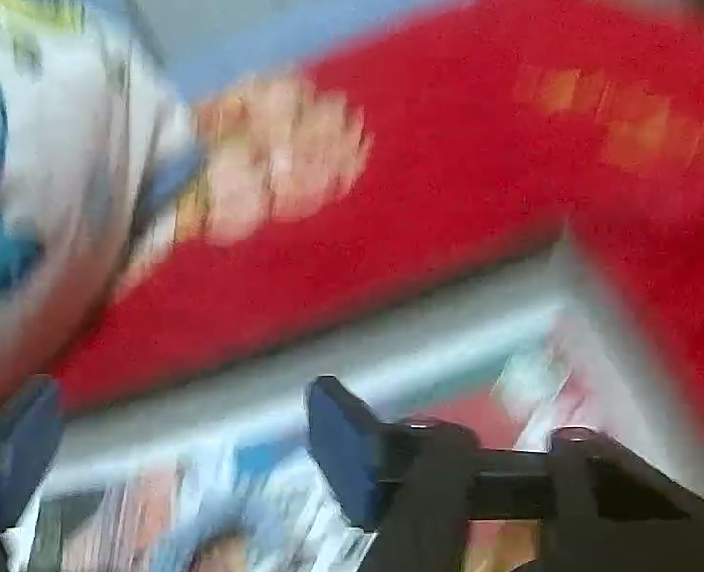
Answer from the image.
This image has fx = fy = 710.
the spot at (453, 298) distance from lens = 331 mm.
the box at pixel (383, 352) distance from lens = 334 mm.
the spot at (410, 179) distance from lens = 477 mm.
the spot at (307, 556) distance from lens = 272 mm.
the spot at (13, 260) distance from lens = 401 mm.
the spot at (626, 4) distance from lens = 608 mm.
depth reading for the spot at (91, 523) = 317 mm.
